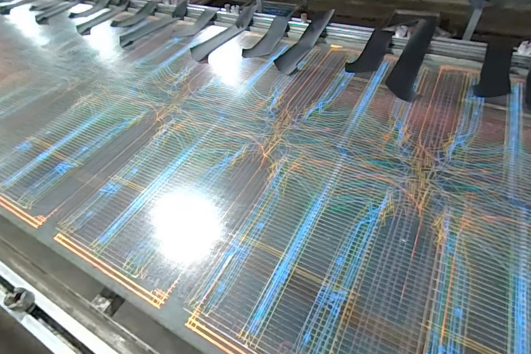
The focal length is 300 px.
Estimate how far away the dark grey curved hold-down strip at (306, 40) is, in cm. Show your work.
Edges: (334, 10), (279, 71)
True span: about 30.9 cm
Span in pixels = sqrt((334 - 279)^2 + (71 - 10)^2) = 82 px
Distance = focal length * true span / span in pixels = 300 * 30.9 / 82 = 113.0 cm
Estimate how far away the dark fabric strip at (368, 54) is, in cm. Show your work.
Edges: (392, 30), (355, 73)
True span: about 20.1 cm
Span in pixels = sqrt((392 - 355)^2 + (73 - 30)^2) = 57 px
Distance = focal length * true span / span in pixels = 300 * 20.1 / 57 = 105.8 cm
